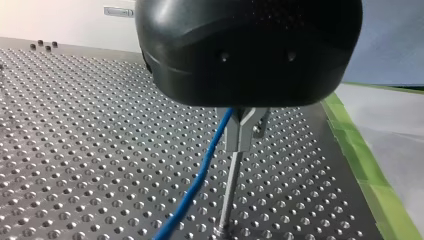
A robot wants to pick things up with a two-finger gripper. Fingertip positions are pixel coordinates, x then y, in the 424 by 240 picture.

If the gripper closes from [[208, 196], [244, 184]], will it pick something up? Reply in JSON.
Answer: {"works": false, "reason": "misses"}

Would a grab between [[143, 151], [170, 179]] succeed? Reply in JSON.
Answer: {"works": false, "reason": "misses"}

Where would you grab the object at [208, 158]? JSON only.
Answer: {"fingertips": [[189, 172], [223, 162]]}

